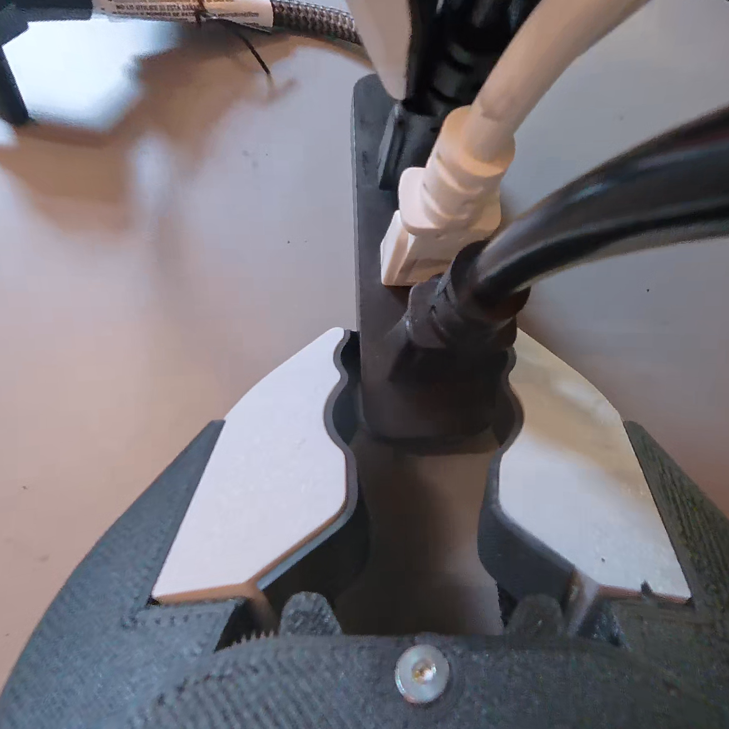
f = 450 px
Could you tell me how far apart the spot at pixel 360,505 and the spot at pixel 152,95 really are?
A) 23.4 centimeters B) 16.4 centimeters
B
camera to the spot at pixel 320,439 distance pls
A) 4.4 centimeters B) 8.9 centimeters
B
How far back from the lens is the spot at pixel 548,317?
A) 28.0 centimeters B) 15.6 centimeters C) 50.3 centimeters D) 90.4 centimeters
B
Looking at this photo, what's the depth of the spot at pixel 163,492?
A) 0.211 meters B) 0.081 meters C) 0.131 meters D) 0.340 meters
B
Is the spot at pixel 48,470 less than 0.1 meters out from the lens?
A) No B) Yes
A
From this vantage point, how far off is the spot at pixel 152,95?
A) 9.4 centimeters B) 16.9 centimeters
B
